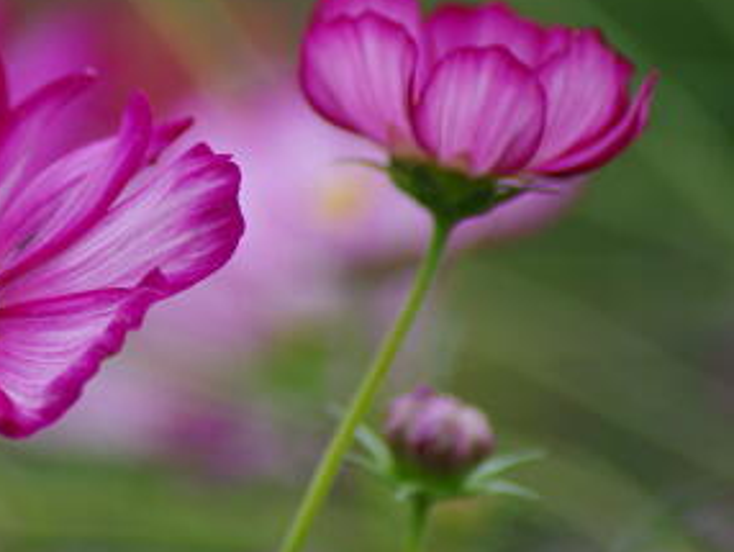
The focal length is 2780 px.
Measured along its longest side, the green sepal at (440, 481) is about 0.8 inches.
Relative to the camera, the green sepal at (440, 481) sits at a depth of 11.4 inches.
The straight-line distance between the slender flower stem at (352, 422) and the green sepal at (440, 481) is 1.0 inches.
